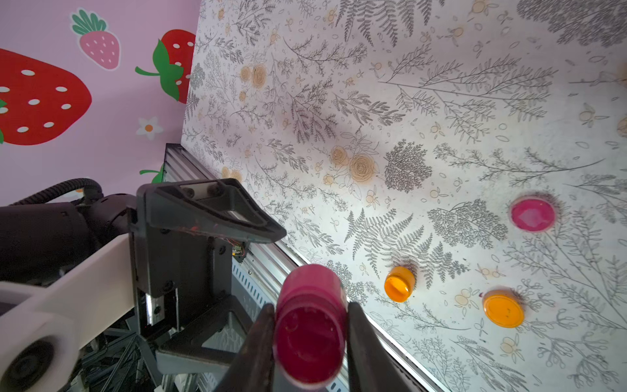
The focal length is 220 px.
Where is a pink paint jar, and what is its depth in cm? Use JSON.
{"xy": [310, 327], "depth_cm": 8.4}
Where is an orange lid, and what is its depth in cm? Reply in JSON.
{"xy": [501, 306], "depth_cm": 23.4}
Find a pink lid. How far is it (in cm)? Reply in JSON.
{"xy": [532, 211], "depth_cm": 21.3}
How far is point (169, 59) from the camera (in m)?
0.56
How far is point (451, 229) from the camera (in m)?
0.26
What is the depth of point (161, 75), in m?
0.56
